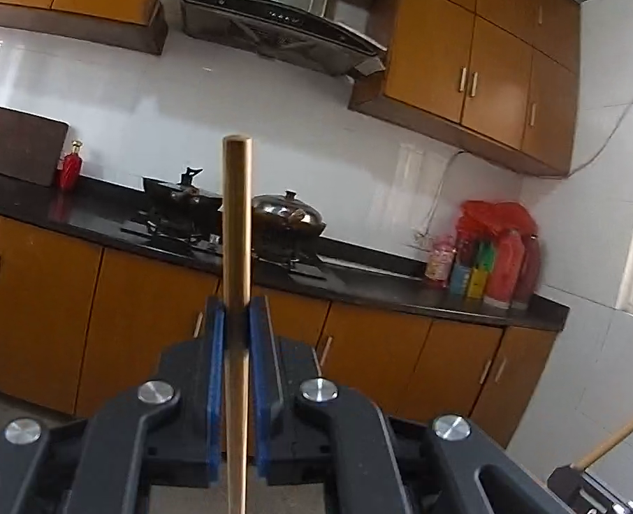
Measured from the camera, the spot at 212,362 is 9 centimeters away.
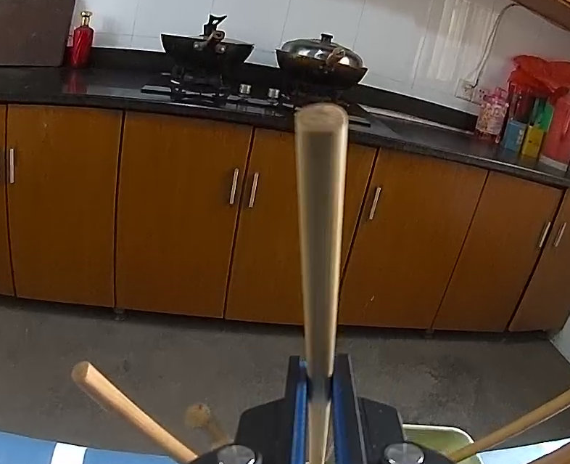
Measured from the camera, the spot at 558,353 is 178 centimeters away.
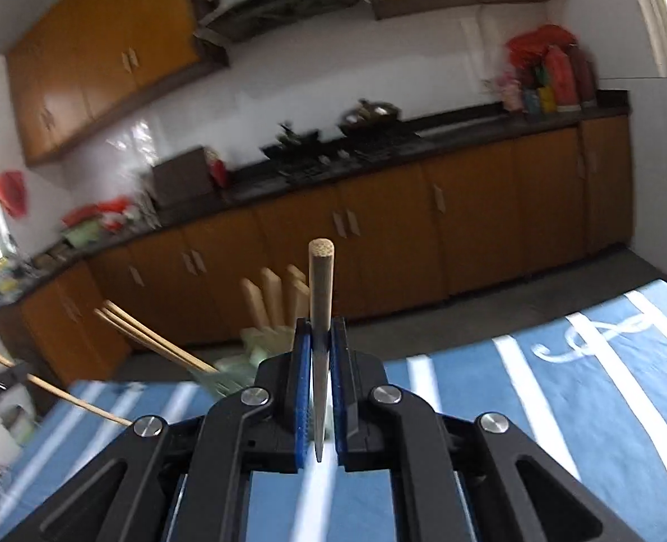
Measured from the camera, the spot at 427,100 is 172 centimeters away.
